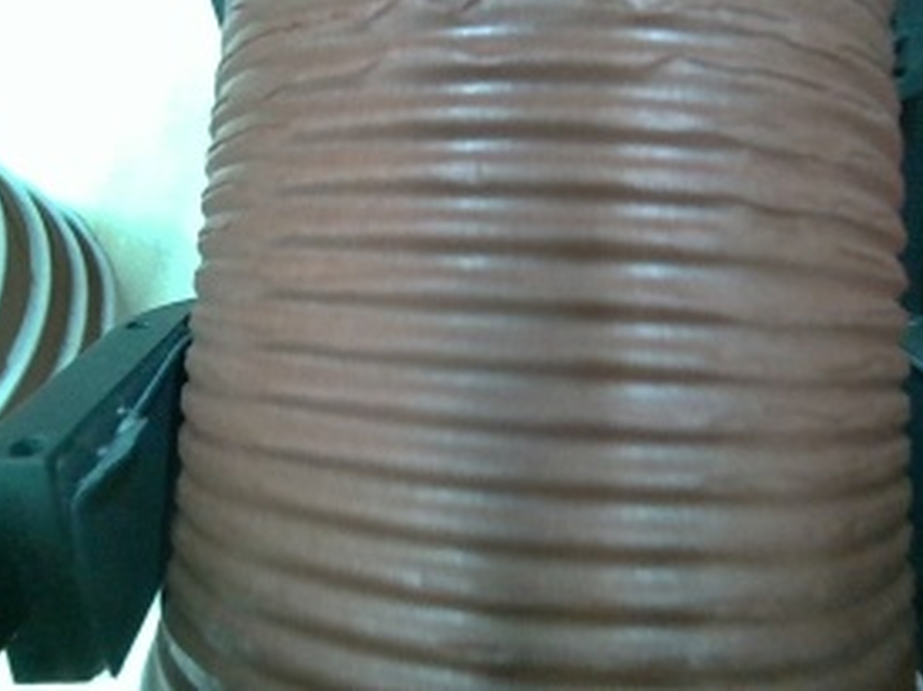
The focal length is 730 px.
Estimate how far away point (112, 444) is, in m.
0.066
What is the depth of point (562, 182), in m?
0.047
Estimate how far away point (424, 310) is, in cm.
4.9
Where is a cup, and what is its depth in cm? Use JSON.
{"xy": [542, 303], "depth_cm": 4.7}
